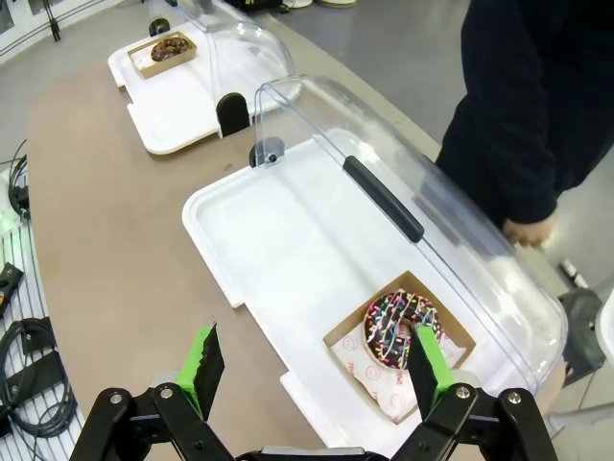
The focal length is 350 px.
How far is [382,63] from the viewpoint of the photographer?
2.232 meters

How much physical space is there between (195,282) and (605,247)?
232.7cm

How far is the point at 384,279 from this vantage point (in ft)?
1.467

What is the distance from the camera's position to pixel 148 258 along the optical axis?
0.451 metres

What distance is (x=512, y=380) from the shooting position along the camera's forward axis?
361mm

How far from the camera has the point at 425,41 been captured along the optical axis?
2.476 m

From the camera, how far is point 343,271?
0.450 meters

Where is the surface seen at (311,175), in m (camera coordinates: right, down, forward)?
(0.006, -0.096, 0.526)

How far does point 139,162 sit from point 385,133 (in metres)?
0.417

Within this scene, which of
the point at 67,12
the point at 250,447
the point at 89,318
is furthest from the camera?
the point at 67,12

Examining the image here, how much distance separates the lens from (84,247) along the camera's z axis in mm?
454

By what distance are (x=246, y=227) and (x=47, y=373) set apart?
0.465 meters

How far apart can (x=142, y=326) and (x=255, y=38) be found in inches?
18.34

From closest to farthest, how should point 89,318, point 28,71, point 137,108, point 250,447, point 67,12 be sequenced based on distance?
point 250,447 < point 89,318 < point 137,108 < point 28,71 < point 67,12

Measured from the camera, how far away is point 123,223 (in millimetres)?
478

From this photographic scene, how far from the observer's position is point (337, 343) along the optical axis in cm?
38.7

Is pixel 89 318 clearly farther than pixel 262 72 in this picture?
No

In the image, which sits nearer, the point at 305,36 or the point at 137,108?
the point at 137,108

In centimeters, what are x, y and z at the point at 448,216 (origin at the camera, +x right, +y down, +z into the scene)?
(12.1, -1.9, 28.1)

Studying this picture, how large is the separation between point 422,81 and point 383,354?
2.280 meters

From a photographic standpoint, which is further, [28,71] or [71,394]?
[28,71]

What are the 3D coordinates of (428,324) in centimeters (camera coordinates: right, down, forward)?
(14.0, 10.0, 37.8)

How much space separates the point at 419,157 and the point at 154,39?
2.413 feet
